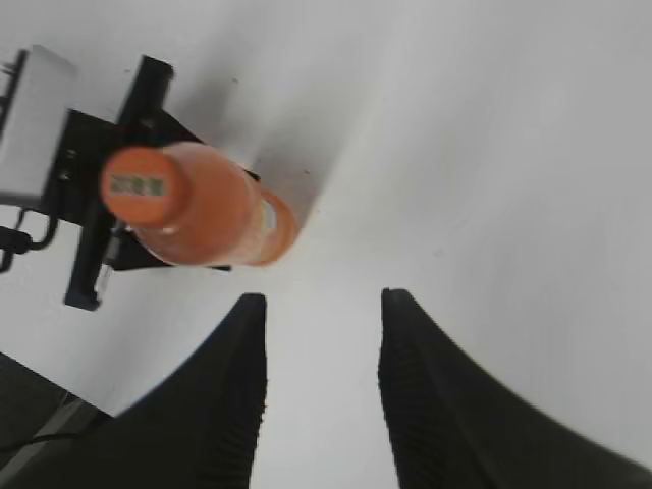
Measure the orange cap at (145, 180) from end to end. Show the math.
Physical size ≈ 3.0 cm
Edges: (145, 148), (145, 227)
Size in the image = 227 - 148 = 79 px
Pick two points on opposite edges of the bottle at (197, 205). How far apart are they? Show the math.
Physical size ≈ 5.5 cm
Edges: (157, 256), (231, 162)
Size in the image = √((231 - 157)² + (256 - 162)²) = 120 px
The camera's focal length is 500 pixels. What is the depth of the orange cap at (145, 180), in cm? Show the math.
Distance = focal length × physical size / size in the image = 500 × 3.0 / 79 = 19.0 cm
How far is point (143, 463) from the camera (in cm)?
6.0
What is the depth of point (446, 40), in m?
0.420
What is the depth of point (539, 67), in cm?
41.3
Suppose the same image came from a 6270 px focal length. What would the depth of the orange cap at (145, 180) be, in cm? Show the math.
Distance = focal length × physical size / size in the image = 6270 × 3.0 / 79 = 238.1 cm
